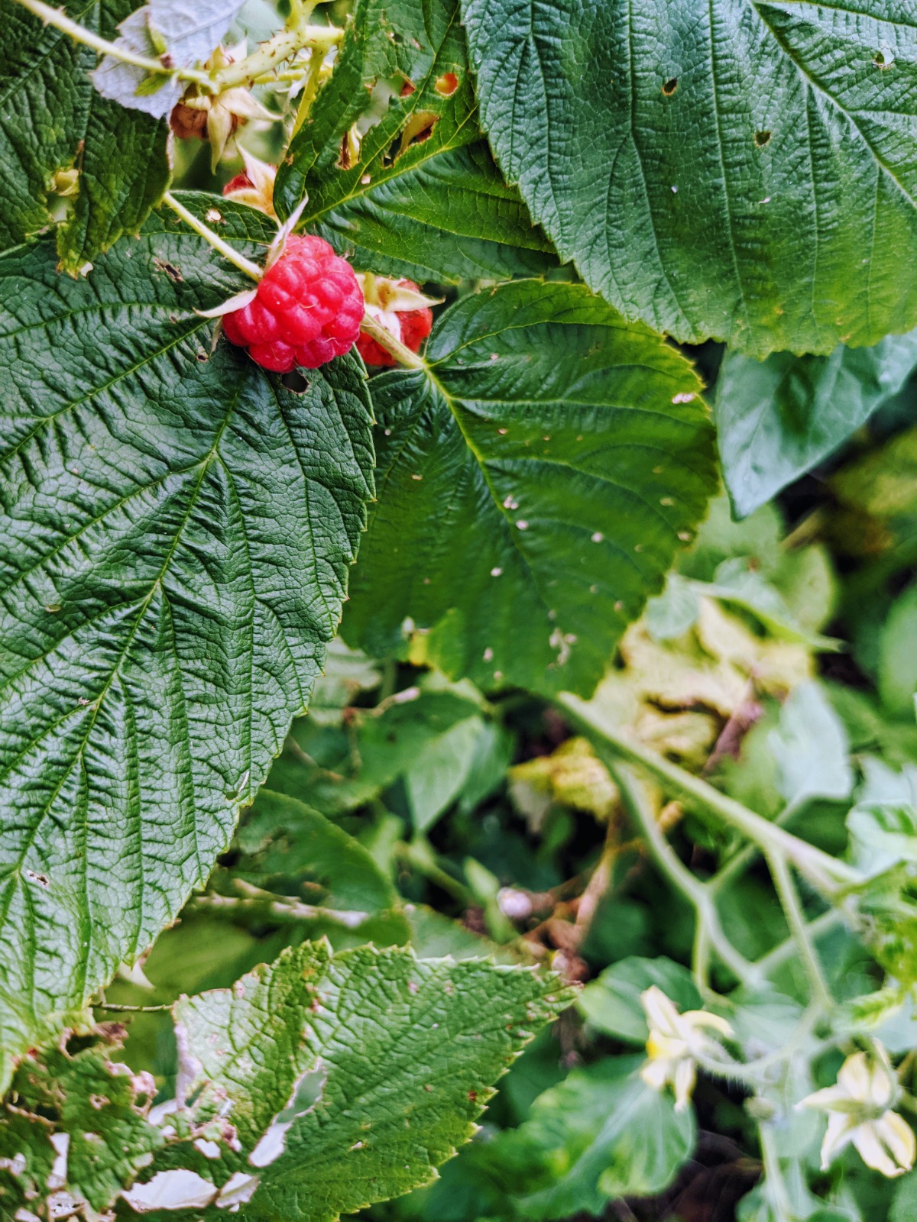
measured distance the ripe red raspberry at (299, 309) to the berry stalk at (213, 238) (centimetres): 1.3
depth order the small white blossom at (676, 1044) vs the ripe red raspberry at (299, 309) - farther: small white blossom
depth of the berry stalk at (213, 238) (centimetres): 12.1
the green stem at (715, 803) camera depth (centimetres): 22.8
